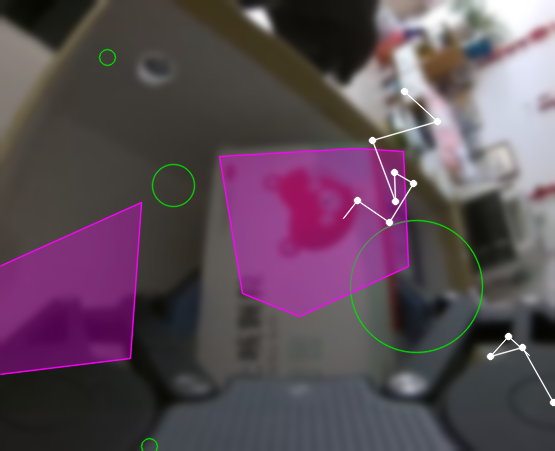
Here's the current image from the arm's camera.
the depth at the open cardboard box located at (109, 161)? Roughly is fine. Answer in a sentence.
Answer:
Measured from the camera, the open cardboard box located at (109, 161) is 7in away.
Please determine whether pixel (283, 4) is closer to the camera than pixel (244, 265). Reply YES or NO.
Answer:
NO
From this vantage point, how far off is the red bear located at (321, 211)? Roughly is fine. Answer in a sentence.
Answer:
The red bear located at (321, 211) sits 5in from the camera.
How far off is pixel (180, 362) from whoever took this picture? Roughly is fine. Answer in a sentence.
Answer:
The z-distance from the camera to pixel (180, 362) is 3in.
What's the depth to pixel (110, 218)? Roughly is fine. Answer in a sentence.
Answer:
By my estimate, pixel (110, 218) is 7in from the camera.
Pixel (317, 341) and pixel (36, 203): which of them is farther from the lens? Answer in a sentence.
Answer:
Between pixel (317, 341) and pixel (36, 203), the object deeper in the scene is pixel (36, 203).
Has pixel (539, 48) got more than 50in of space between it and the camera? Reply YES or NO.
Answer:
YES
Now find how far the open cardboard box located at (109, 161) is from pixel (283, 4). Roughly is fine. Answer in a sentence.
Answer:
A straight line from pixel (283, 4) to the open cardboard box located at (109, 161) would be 24in long.
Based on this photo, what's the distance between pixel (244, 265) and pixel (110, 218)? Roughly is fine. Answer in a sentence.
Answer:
The real-world distance between pixel (244, 265) and pixel (110, 218) is approximately 4in.
